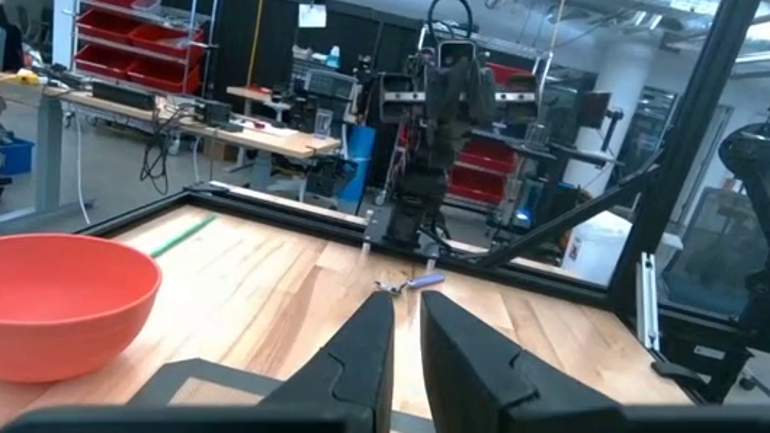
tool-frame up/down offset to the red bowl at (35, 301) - down: 13.2 centimeters
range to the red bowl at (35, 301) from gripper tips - 40.6 centimeters
